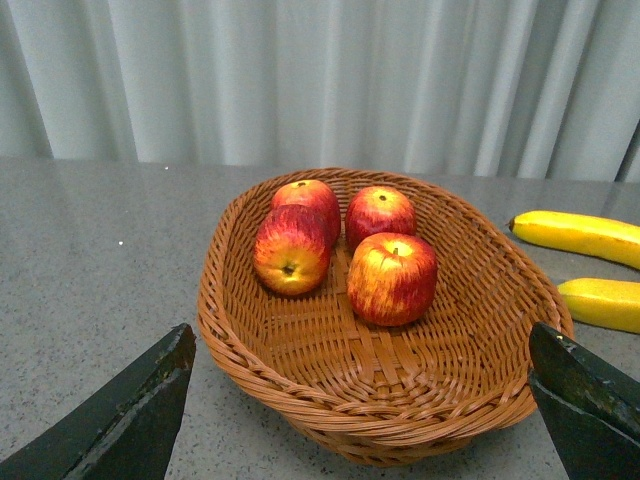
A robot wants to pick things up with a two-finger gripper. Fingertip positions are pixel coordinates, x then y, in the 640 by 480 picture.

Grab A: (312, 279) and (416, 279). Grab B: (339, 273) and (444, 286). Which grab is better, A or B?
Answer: B

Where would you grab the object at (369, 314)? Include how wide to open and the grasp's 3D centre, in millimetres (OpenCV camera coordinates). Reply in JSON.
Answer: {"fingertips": [[335, 273], [449, 291]], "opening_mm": 87, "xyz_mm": [55, 28, 307]}

